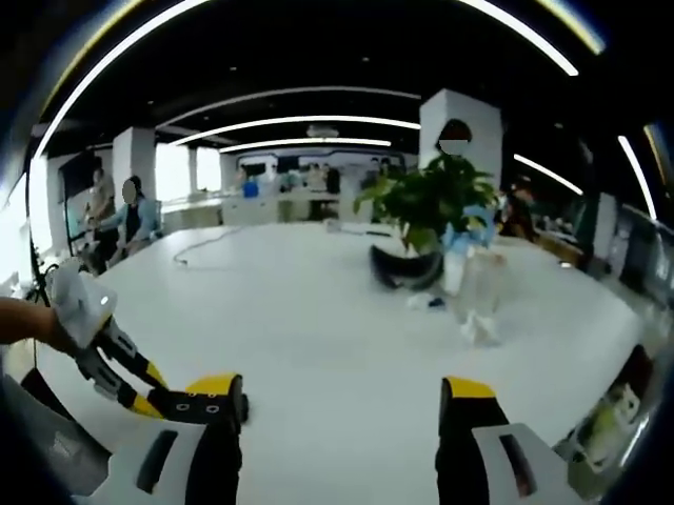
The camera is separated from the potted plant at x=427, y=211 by 46.4 cm.
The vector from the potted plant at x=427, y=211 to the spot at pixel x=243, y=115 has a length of 505.0 cm.
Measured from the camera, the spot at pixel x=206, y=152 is 427.9 cm away.
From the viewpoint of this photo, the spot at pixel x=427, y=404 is 22.2 cm away.
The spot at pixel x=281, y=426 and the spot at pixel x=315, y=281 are 36.3 cm apart.
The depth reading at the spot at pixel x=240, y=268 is 59.4 cm.
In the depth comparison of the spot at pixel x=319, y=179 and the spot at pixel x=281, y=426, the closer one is the spot at pixel x=281, y=426.
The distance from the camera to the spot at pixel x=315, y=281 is 52.8 cm.
